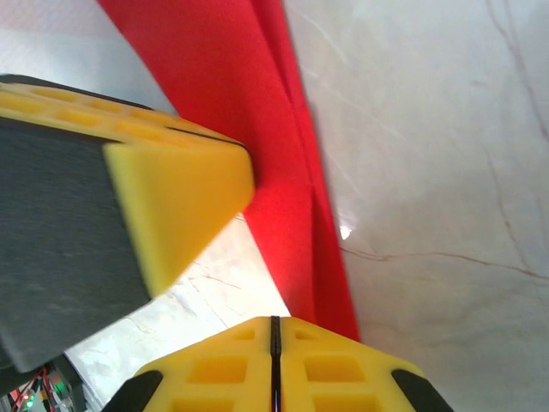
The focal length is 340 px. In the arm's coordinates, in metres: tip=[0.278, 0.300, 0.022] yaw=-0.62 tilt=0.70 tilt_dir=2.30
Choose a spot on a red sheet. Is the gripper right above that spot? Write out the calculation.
Red sheet: pixel (220, 57)
Going straight down, the gripper lands at: (296, 316)
Error right in the picture ≈ -0.025 m
Error up in the picture ≈ 0.072 m
Picture right, in the arm's axes = (cos(yaw), sin(yaw)) = (cos(-0.62), sin(-0.62)) = (0.814, -0.581)
Picture up, in the arm's axes = (-sin(yaw), cos(yaw)) = (0.581, 0.814)
Move = error right × picture right + error up × picture up = -0.025 × (0.814, -0.581) + 0.072 × (0.581, 0.814) = (0.021, 0.073) m
New position = tip + move = (0.278, 0.300) + (0.021, 0.073) = (0.299, 0.373) m
Distance to move = √(0.021² + 0.073²) = 0.076 m
Lined up (within 0.02 m)? 0.076 ≥ 0.02, so no
